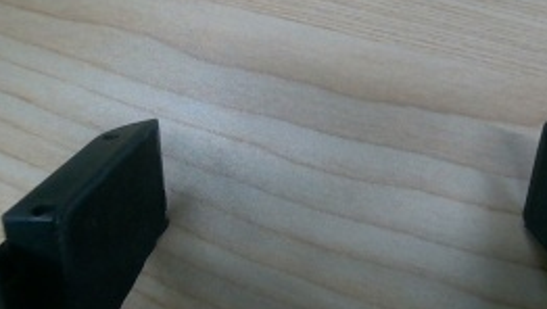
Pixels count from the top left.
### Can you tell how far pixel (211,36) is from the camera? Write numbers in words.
Twelve centimetres

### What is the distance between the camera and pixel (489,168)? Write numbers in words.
Ten centimetres

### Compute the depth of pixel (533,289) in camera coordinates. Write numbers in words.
Nine centimetres

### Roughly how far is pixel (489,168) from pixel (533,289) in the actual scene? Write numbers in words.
Three centimetres

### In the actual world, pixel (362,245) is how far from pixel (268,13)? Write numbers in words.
Seven centimetres

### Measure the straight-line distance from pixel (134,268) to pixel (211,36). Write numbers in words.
Seven centimetres

